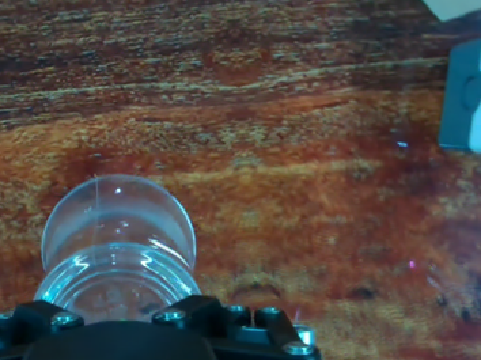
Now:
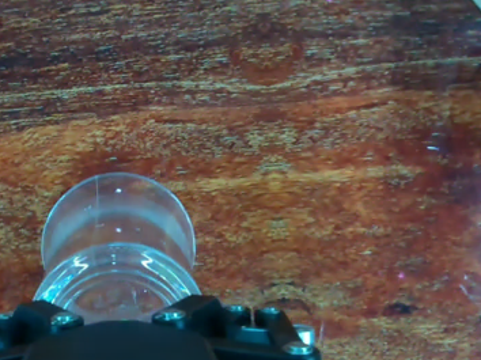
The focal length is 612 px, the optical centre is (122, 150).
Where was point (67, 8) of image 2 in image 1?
[52, 16]
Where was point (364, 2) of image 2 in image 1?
[327, 8]
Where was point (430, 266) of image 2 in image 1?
[389, 253]
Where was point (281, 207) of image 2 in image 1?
[252, 199]
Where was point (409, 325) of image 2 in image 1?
[372, 308]
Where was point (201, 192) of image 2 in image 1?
[178, 185]
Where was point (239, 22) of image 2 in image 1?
[212, 28]
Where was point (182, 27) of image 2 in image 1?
[159, 33]
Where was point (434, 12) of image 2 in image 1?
[391, 18]
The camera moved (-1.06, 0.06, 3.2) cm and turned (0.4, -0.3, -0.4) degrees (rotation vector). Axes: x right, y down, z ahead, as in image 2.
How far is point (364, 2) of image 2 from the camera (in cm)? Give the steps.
Match in image 1: (327, 8)
Lens distortion: small
Without the rotation = (327, 8) rotated by (-0.4, 0.3, 0.4) degrees = (331, 14)
Disparity in x = 331 − 364 = -33 px
Pixels from centre = 331 − 122 = 209 px
Depth = (focal length × move right − pixels from centre × move ahead) ÷ disparity = (612 × (-1.06) − 209 × 3.2) ÷ (-33) = (-648.72 − 668.8) ÷ (-33) = -1317.52 ÷ (-33) = 39.9 cm
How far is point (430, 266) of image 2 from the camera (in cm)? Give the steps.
Match in image 1: (389, 253)
Lens distortion: small
Without the rotation = (389, 253) rotated by (-0.4, 0.3, 0.4) degrees = (392, 260)
Disparity in x = 392 − 430 = -38 px
Pixels from centre = 392 − 122 = 270 px
Depth = (focal length × move right − pixels from centre × move ahead) ÷ disparity = (612 × (-1.06) − 270 × 3.2) ÷ (-38) = (-648.72 − 864) ÷ (-38) = -1512.72 ÷ (-38) = 39.8 cm
